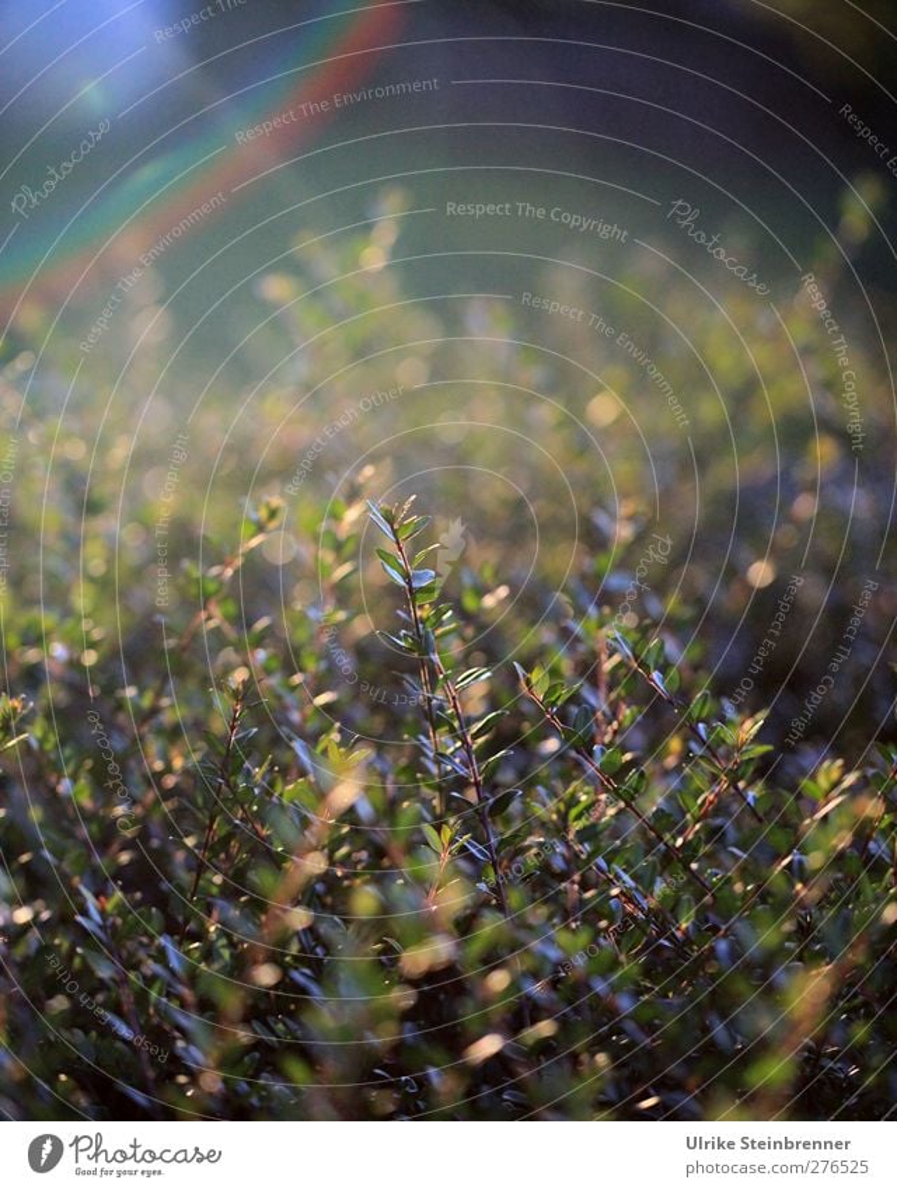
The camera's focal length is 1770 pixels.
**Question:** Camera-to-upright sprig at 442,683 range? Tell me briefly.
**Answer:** Roughly 58.9 cm.

